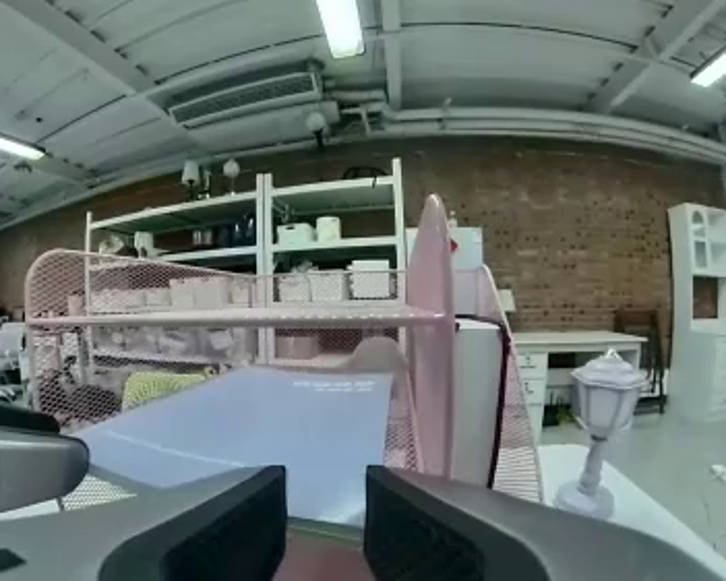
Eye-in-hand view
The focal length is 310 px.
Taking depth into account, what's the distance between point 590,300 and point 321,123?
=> 2.710 m
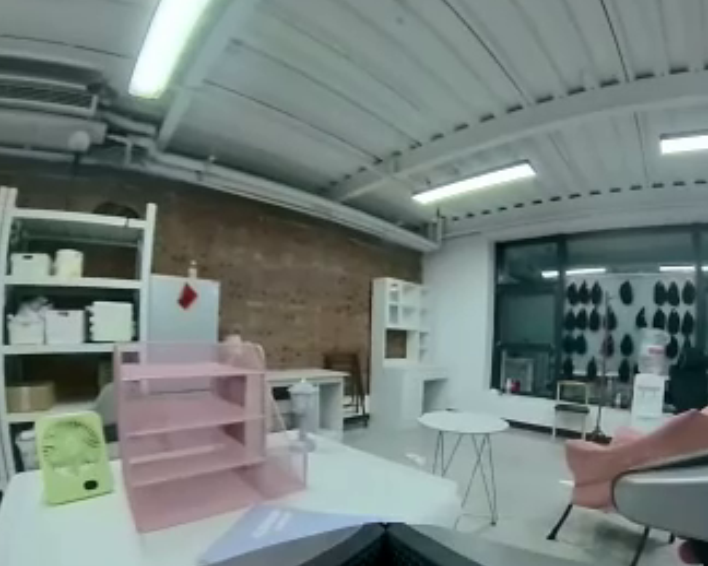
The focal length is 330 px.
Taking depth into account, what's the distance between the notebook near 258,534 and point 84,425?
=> 0.424 m
